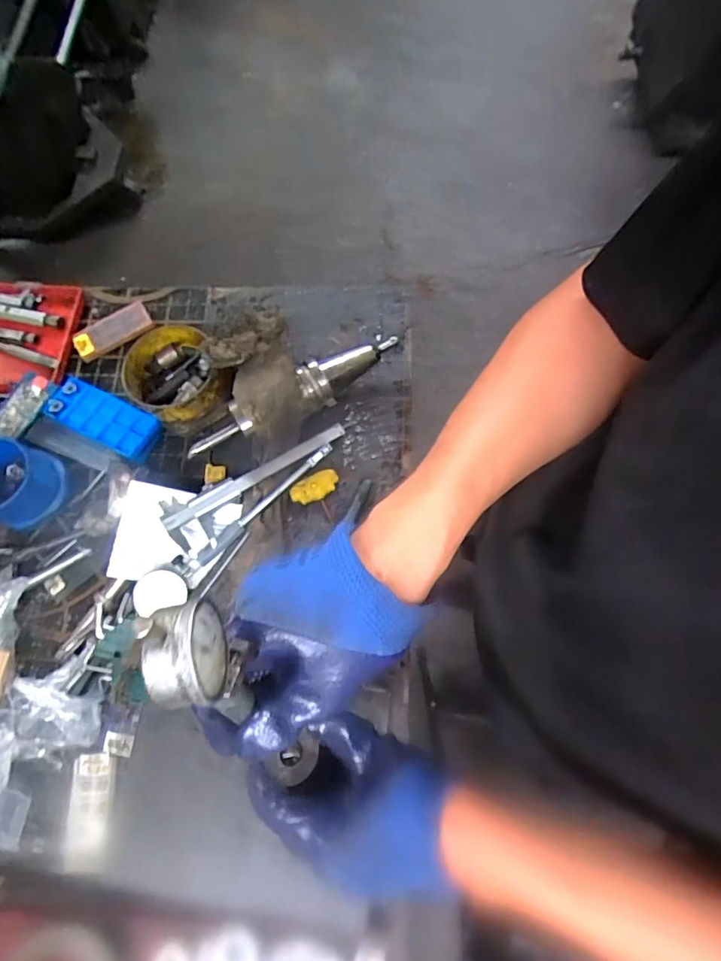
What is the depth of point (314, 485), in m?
0.595
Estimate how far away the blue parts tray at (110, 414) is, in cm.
62.4
